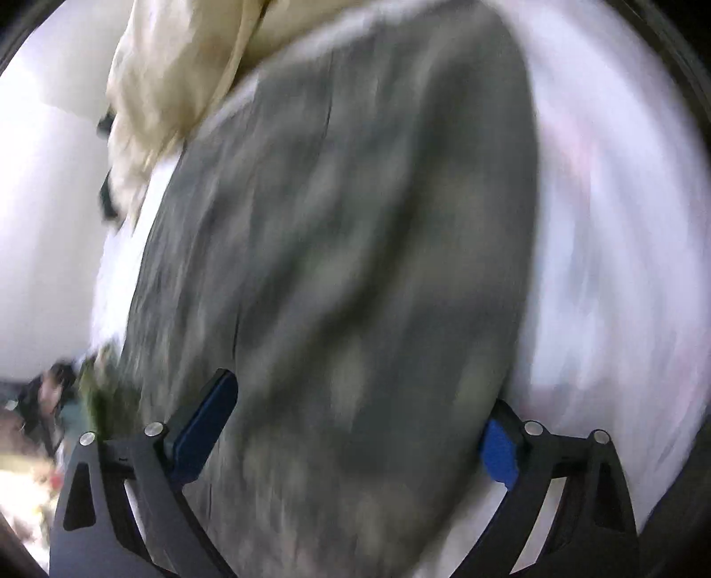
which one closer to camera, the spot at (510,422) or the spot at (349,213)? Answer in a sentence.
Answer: Out of the spot at (510,422) and the spot at (349,213), closest to the camera is the spot at (510,422).
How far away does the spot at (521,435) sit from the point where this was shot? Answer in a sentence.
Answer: In this image, the depth of the spot at (521,435) is roughly 6.3 centimetres.
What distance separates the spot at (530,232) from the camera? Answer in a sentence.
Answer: The distance from the camera to the spot at (530,232) is 8.3 centimetres.
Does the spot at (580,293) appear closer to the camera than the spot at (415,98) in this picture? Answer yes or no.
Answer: yes
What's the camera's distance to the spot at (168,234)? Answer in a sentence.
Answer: In this image, the depth of the spot at (168,234) is roughly 31.1 centimetres.
